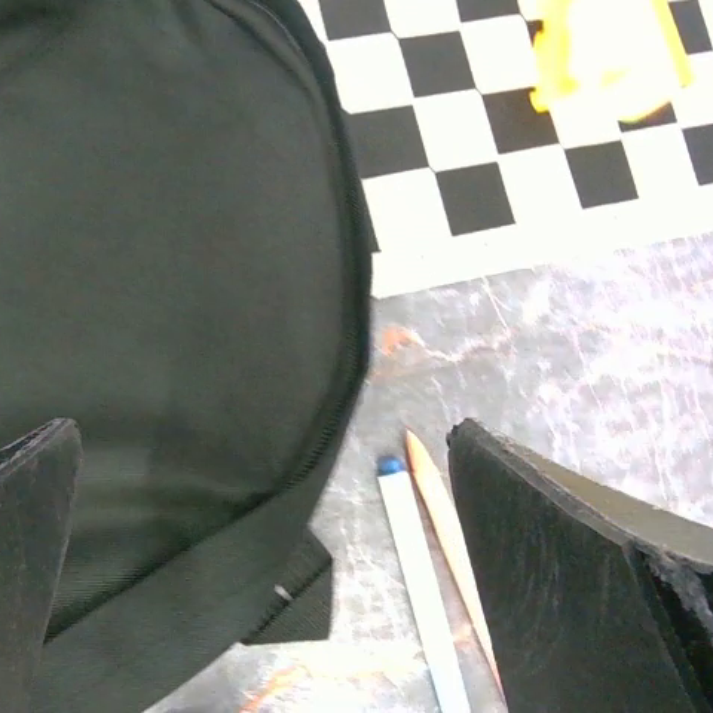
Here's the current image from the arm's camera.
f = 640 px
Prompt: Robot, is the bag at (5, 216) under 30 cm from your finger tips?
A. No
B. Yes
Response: B

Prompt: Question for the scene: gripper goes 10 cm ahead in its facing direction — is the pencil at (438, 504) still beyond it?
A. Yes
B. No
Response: B

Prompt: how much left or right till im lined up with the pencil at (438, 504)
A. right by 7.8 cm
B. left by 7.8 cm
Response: A

